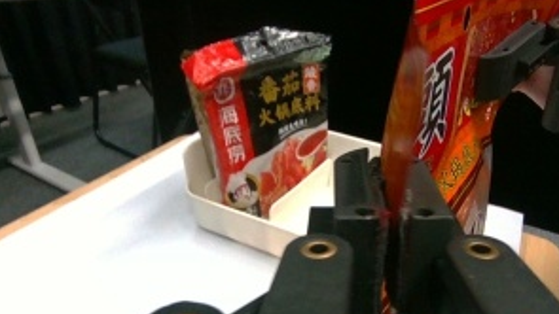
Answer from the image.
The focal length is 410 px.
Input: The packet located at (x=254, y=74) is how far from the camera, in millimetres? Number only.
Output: 386
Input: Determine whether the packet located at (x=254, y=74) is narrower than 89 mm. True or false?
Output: False.
